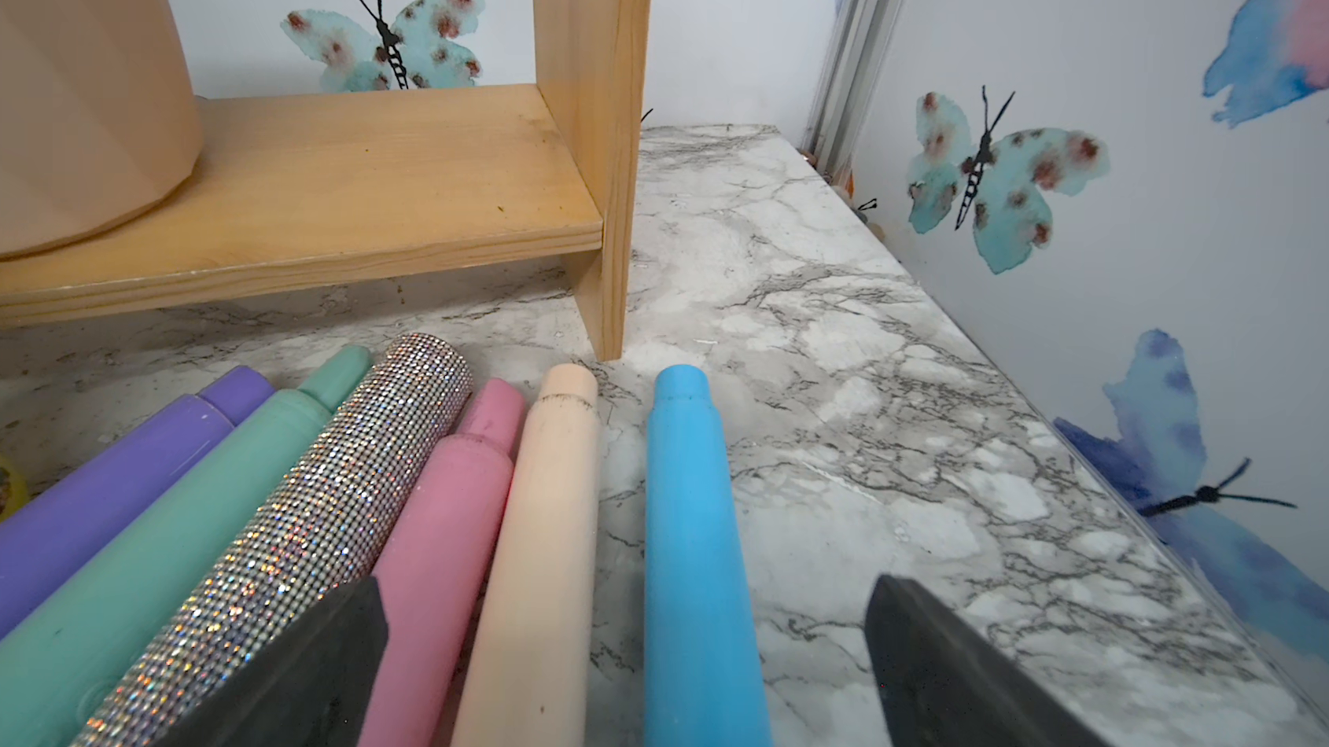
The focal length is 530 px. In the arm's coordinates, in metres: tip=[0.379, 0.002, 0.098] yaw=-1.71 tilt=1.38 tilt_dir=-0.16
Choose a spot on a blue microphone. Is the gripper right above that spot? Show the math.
Blue microphone: at (693, 539)
Where the gripper would land: (593, 745)
Error right in the image ≈ 0.030 m
Error up in the image ≈ 0.050 m
Image right, in the arm's axes = (cos(yaw), sin(yaw)) = (cos(-1.71), sin(-1.71)) = (-0.139, -0.990)
Image up, in the arm's axes = (-sin(yaw), cos(yaw)) = (0.990, -0.139)
Move = error right × image right + error up × image up = 0.030 × (-0.139, -0.990) + 0.050 × (0.990, -0.139) = (0.045, -0.037) m
Target = tip + move = (0.379, 0.002) + (0.045, -0.037) = (0.424, -0.035) m
Distance to move = √(0.045² + (-0.037)²) = 0.058 m
Lined up (within 0.02 m)? 0.058 ≥ 0.02, so no
